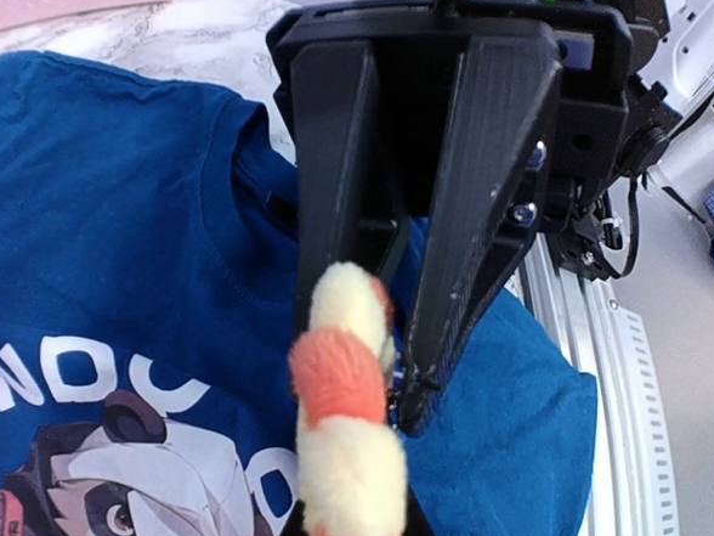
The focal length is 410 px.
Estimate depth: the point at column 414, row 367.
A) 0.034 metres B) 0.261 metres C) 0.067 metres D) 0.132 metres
C) 0.067 metres
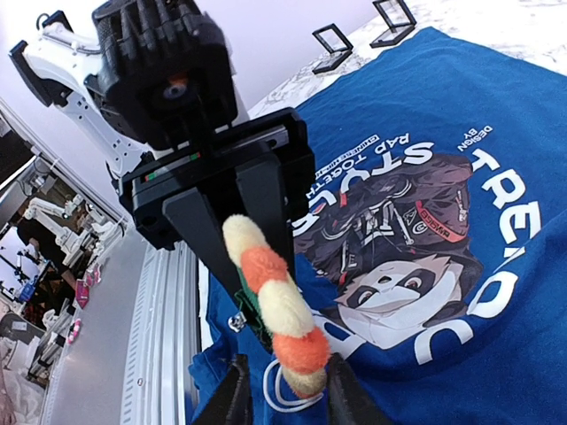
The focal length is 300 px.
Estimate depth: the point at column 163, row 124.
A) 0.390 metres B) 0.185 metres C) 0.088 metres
C) 0.088 metres
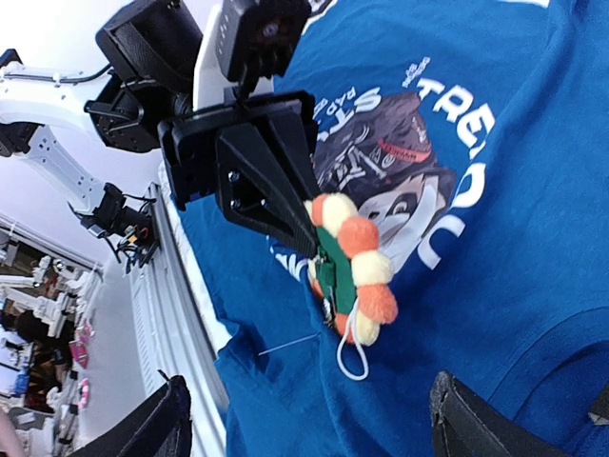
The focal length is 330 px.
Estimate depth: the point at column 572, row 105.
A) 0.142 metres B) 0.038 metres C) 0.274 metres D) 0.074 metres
A) 0.142 metres
